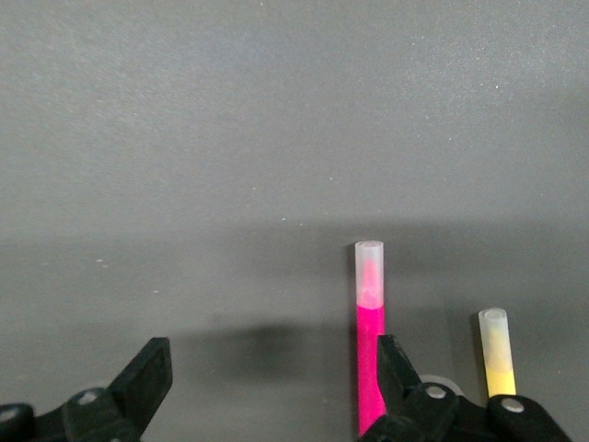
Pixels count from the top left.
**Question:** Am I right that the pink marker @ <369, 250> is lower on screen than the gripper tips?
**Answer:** No.

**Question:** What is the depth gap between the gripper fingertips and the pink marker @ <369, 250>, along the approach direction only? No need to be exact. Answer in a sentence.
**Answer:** In the pointing direction, the distance still to close between the jaws and the pink marker @ <369, 250> is 4 cm.

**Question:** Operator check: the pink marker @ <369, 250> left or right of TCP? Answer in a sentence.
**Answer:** From the hand's current position, the pink marker @ <369, 250> is to the right.

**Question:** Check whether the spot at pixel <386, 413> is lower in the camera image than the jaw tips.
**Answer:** Yes.

